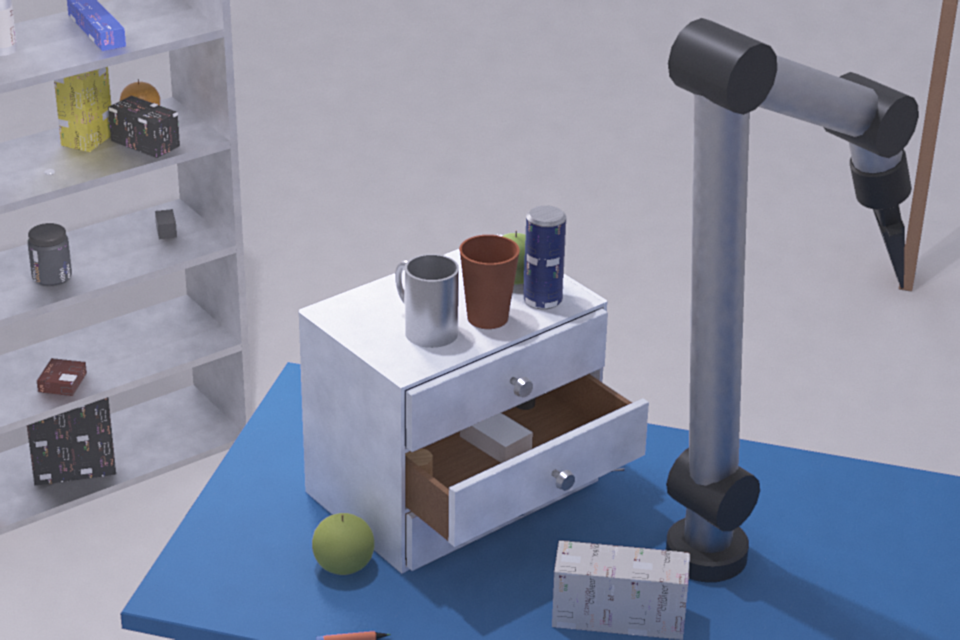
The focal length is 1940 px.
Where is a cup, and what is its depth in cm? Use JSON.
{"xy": [488, 278], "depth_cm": 249.7}
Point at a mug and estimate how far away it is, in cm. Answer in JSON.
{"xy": [430, 299], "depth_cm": 247.0}
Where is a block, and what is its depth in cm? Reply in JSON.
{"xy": [499, 437], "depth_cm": 262.0}
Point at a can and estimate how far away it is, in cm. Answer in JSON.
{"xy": [544, 257], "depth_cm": 254.6}
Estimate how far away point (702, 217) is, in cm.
228.9
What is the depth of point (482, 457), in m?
2.632
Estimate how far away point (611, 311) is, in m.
4.656
